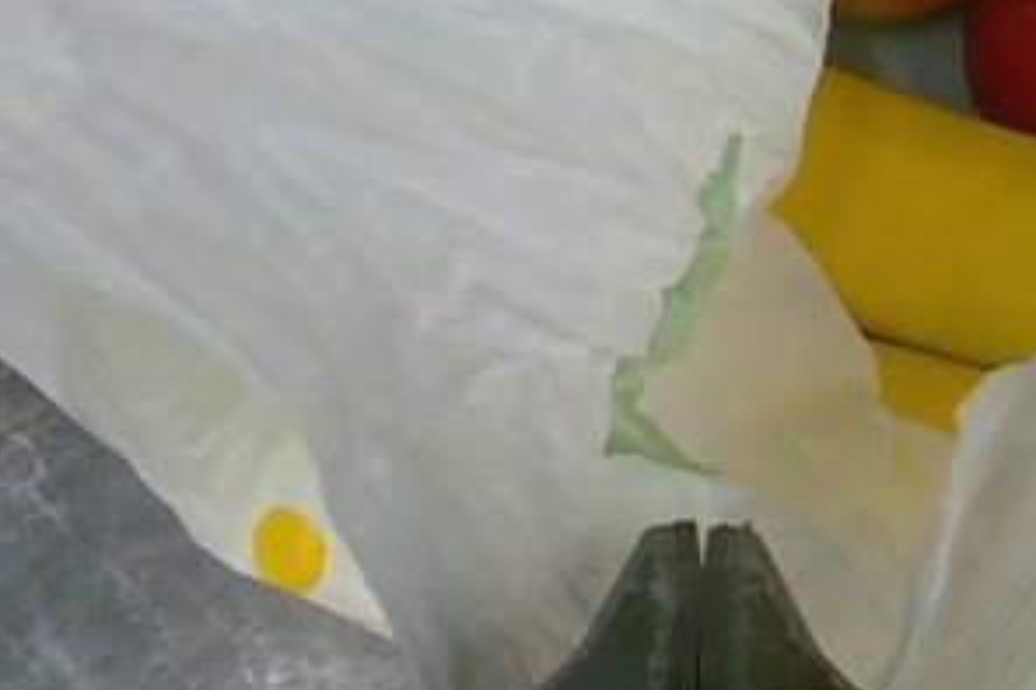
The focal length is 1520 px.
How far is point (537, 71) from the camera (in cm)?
14.7
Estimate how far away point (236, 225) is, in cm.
14.8
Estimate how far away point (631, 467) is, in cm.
15.3
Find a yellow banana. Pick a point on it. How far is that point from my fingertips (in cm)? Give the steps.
Where the fingertips would meet: at (703, 569), depth ≈ 14.9 cm
Yellow banana: at (950, 218), depth ≈ 20.3 cm
Ahead = object depth − fingertip depth = 20.3 − 14.9 = 5.4 cm
Right of the fingertips ≈ 3.2 cm
Down from the fingertips ≈ -4.0 cm
Straight-line distance = √(ahead² + right² + down²) = √(5.4² + 3.2² + (-4.0)²) = 7.4 cm
